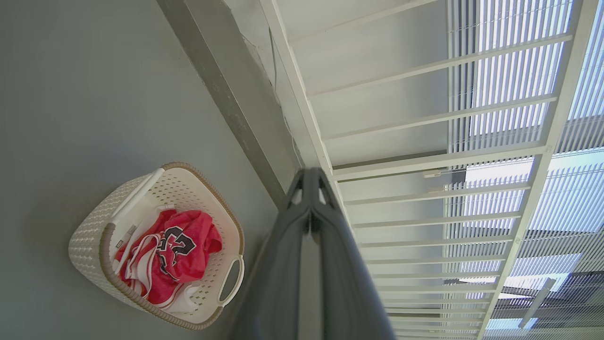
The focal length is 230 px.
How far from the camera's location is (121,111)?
0.463 meters

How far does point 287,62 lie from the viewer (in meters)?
0.758

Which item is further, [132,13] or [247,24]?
[247,24]

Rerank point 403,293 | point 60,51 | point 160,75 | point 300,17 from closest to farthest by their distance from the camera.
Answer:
point 60,51 < point 160,75 < point 300,17 < point 403,293

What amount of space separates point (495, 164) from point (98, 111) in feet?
4.238

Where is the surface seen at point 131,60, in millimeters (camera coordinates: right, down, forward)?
(-374, -225, 496)

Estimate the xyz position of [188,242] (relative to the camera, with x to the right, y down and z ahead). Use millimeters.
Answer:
(-224, 160, 457)

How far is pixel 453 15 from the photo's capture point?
27.44 inches

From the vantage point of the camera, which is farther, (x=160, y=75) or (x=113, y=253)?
(x=160, y=75)

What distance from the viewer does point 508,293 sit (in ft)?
4.362

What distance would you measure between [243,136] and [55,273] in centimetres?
57.3

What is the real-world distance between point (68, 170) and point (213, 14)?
1.884 ft

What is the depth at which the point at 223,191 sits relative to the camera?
714mm

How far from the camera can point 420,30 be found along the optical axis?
2.734 ft

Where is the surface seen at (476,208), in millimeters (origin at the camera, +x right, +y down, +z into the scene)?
(823, 215, 1064)

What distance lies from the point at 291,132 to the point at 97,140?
2.657ft

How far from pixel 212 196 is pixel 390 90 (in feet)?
2.815

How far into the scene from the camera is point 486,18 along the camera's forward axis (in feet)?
2.200

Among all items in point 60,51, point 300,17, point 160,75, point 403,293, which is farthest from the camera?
point 403,293

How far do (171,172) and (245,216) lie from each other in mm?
418

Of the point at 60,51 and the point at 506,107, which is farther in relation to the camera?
the point at 506,107

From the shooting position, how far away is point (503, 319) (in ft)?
4.685

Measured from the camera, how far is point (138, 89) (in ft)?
1.653
